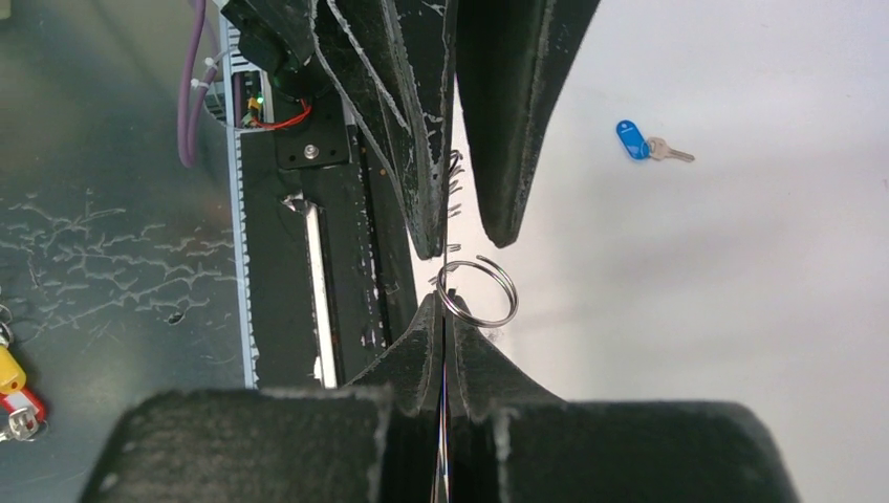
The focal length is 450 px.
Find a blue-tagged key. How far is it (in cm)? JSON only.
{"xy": [631, 136], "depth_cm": 47.8}
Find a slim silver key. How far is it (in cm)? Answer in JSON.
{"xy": [658, 147], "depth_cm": 48.2}
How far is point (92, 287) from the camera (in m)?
0.412
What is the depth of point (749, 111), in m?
0.499
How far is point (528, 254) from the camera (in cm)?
45.0
